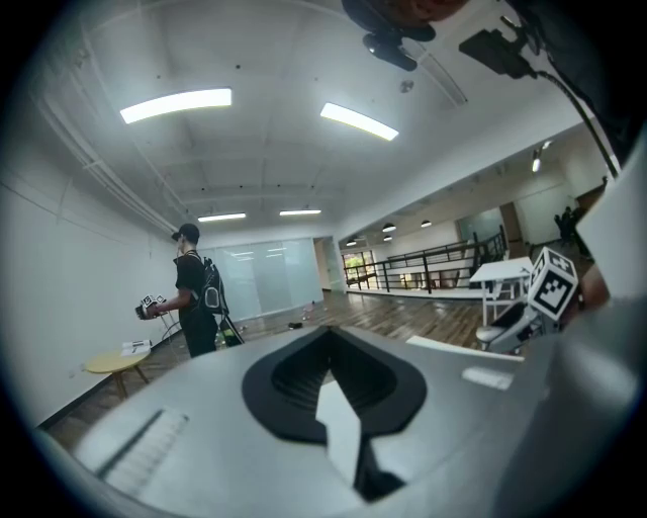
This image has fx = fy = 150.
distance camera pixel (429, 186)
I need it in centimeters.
242.3 centimeters.

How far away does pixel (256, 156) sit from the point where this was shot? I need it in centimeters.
252.6 centimeters.

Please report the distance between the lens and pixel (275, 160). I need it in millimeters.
2805 millimeters.

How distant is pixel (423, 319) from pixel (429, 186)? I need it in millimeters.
2336 millimeters.

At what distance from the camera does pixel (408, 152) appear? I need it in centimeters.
256.8 centimeters.

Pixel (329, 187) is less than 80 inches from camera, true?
No.

